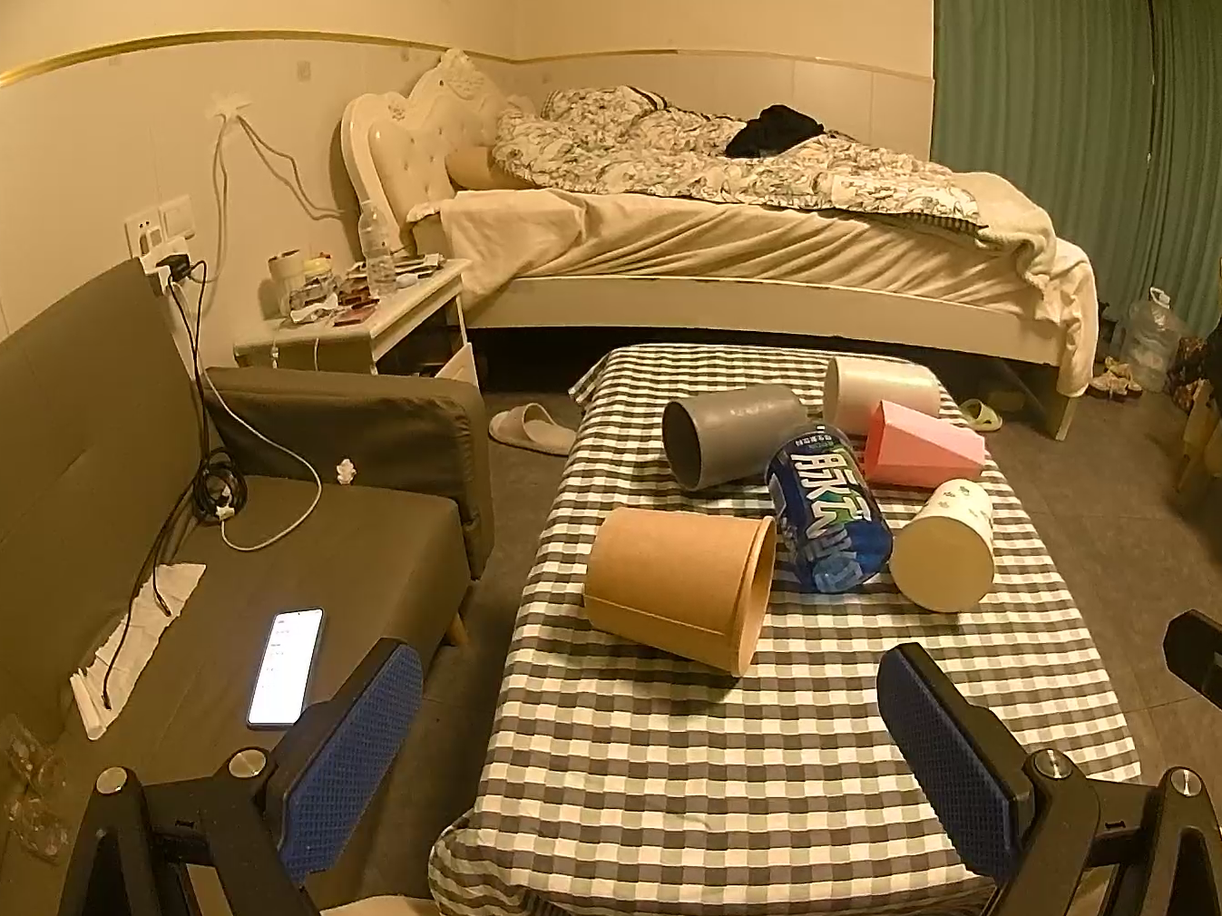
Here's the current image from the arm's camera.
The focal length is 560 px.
If I want to set a napkin beside the brown paper cup located at (680, 585) on the side away from the phone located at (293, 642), which side of the brown paper cup located at (680, 585) is that in the image, right or left?
right

If the camera's view of one object were obstructed by the other after lining them up, which would be getting obstructed, the brown paper cup located at (680, 585) or the grey cup located at (721, 437)?
the grey cup

If the grey cup located at (721, 437) were spun around to face directly toward the phone, which side of the picture would it be facing, left or right?
left

In a top-to-bottom list of what's in the photo, would the grey cup located at (721, 437) be placed after the phone?
no

Would an on-camera flash light the brown paper cup located at (680, 585) less strongly than the phone?
no

